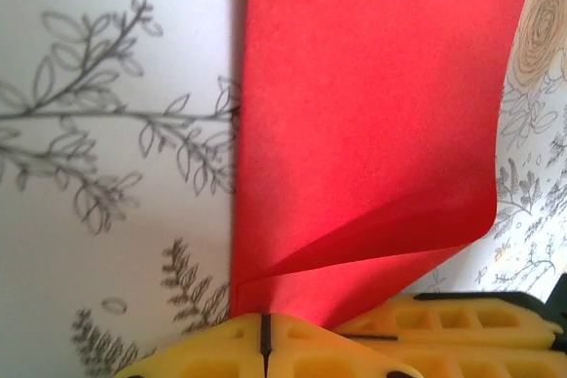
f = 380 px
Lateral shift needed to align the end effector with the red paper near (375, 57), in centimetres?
2.4 centimetres right or so.
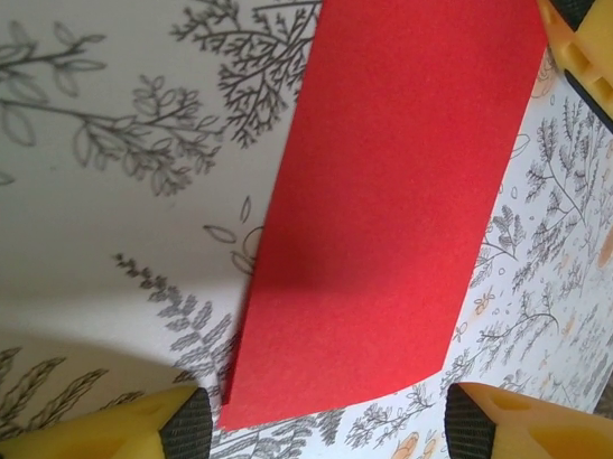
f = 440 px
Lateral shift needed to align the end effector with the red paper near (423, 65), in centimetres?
2.3 centimetres right or so.
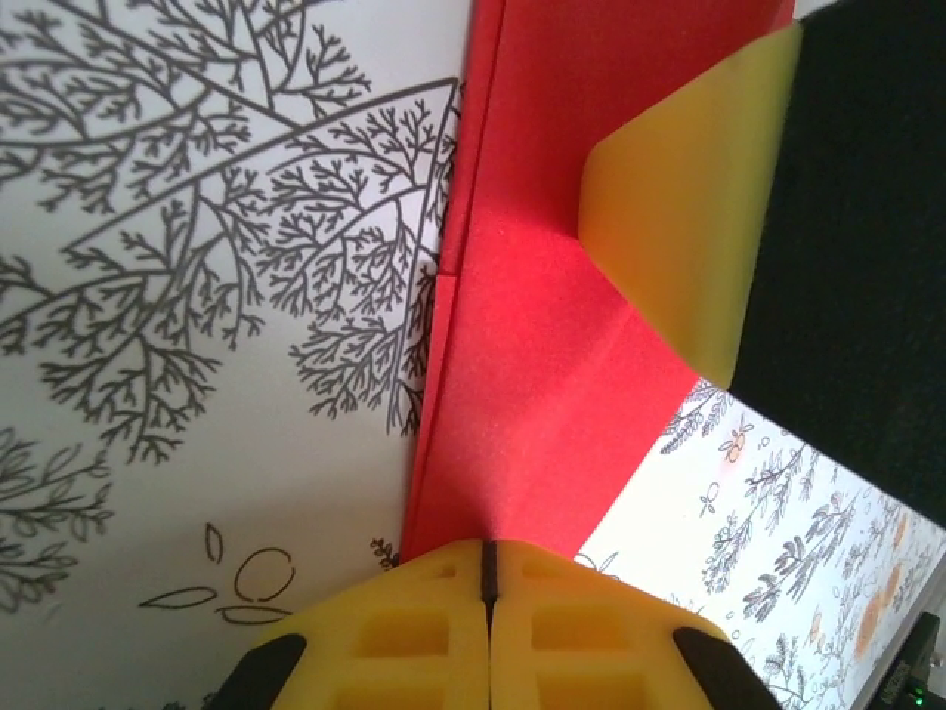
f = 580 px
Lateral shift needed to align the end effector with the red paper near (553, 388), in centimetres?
1.1 centimetres right or so.
